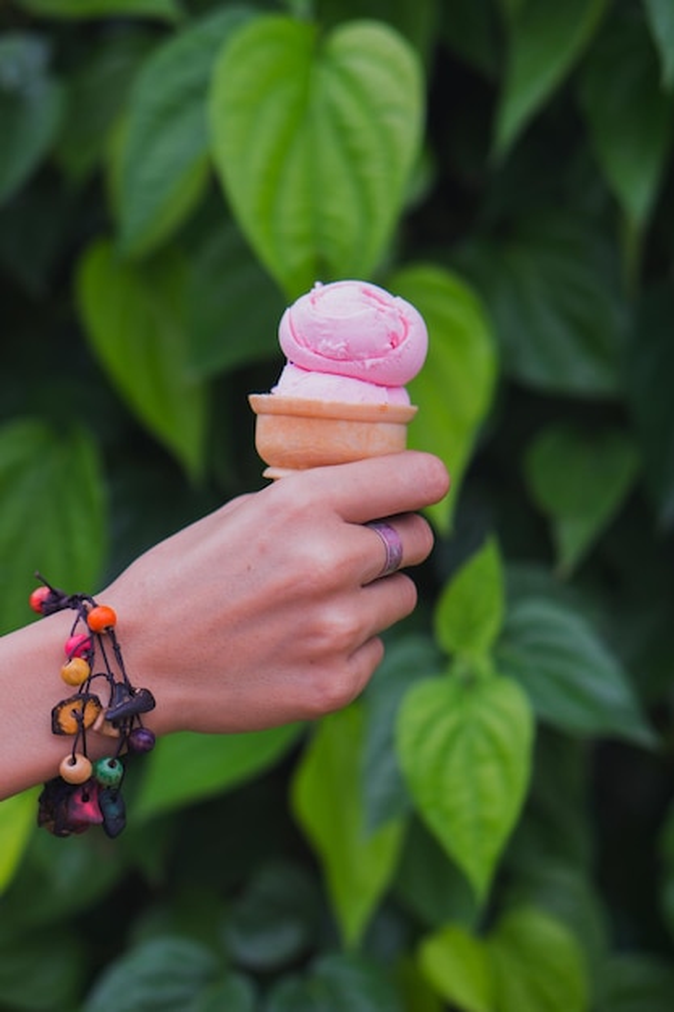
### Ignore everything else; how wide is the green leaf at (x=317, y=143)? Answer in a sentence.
My estimate is 8.8cm.

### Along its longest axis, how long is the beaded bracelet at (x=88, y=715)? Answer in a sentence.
It's about 7.1cm long.

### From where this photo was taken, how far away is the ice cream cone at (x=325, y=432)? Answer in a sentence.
I'd say 68.0cm.

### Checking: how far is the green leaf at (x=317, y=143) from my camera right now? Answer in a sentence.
I'd estimate 94.3cm.

